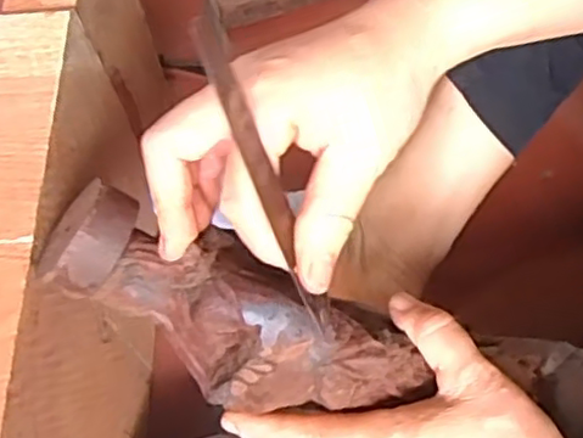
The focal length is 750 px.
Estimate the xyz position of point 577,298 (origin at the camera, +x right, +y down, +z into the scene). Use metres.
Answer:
(0.218, 0.061, 0.571)

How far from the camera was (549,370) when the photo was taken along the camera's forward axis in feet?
1.315

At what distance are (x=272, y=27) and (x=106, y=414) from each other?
385mm

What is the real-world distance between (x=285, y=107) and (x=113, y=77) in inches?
8.61

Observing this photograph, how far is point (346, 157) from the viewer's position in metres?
0.291

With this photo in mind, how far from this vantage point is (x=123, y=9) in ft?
1.554

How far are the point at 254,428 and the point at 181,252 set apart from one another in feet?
0.319

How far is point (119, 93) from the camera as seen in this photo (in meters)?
0.471

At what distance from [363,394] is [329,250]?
88 millimetres

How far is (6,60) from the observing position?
372 millimetres

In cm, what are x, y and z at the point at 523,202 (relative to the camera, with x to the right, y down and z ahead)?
(18.8, -1.3, 60.3)

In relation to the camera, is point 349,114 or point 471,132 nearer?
point 349,114

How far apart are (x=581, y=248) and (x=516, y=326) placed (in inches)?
3.41

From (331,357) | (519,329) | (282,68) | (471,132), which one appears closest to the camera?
(282,68)

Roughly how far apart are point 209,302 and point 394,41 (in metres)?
0.131

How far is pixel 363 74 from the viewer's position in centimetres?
28.5

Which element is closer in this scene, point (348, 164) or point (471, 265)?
point (348, 164)

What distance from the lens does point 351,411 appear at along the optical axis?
34.6cm

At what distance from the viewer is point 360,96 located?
287 mm

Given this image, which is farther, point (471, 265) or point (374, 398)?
point (471, 265)

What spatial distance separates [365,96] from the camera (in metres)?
0.288

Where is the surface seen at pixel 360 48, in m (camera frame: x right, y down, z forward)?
(0.027, -0.066, 0.285)

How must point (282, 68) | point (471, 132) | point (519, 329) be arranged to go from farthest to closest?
1. point (519, 329)
2. point (471, 132)
3. point (282, 68)
